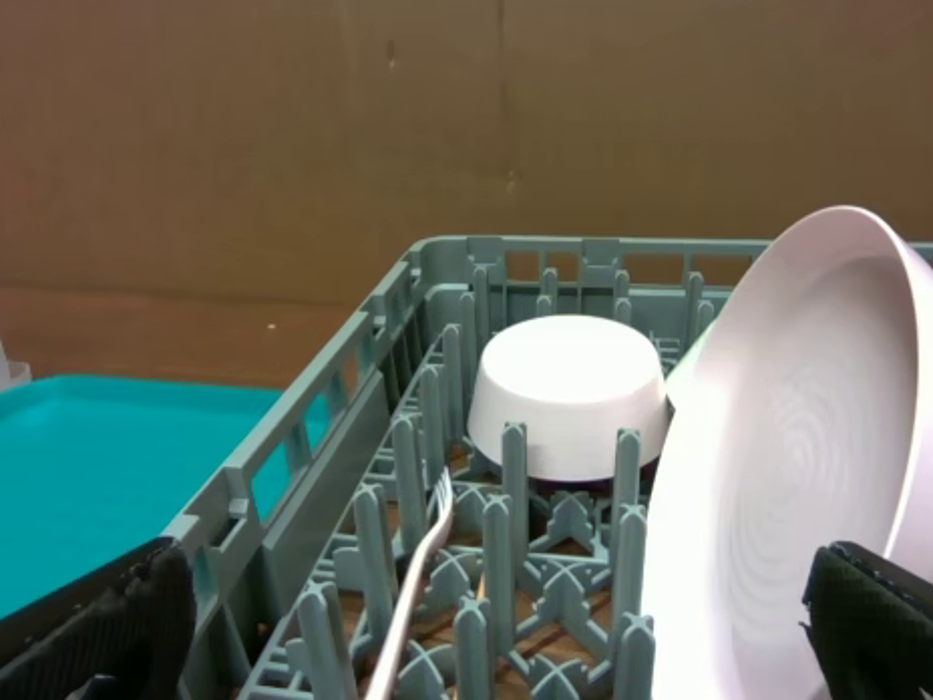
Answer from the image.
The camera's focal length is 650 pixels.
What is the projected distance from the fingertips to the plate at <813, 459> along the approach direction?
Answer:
Around 12.8 centimeters
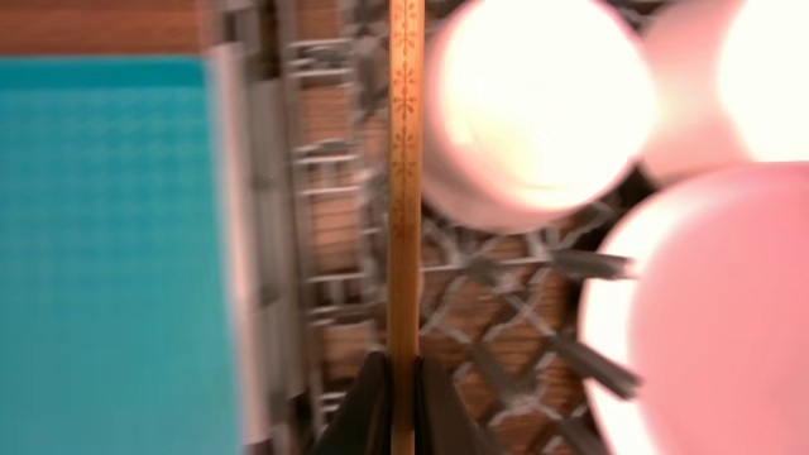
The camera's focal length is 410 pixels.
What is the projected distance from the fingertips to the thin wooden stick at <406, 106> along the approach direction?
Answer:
Around 0.9 centimeters
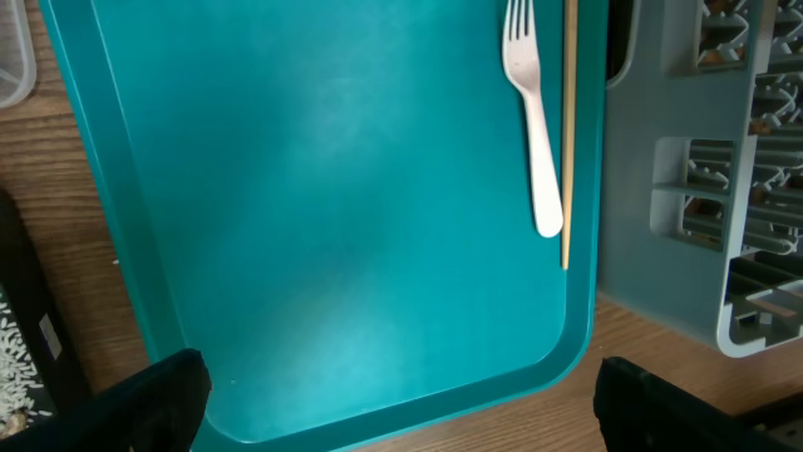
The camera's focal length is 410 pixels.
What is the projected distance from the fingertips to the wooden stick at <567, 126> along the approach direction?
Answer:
Around 21.1 centimeters
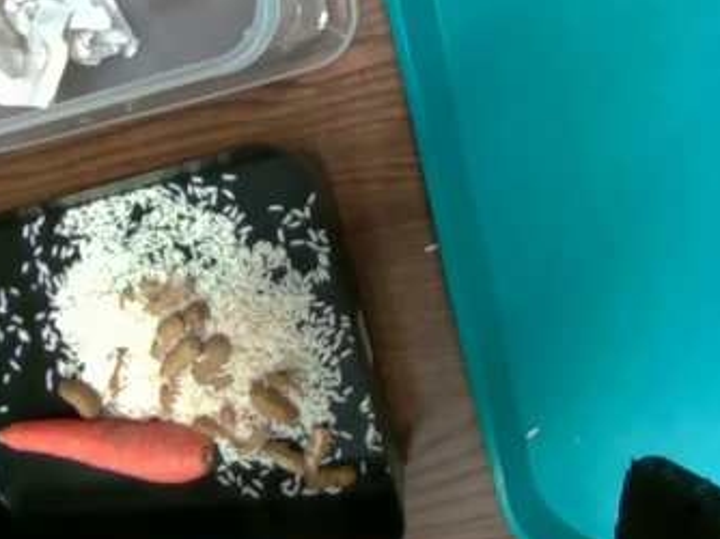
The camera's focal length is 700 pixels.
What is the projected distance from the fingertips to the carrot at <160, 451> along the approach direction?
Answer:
Around 19.2 centimeters
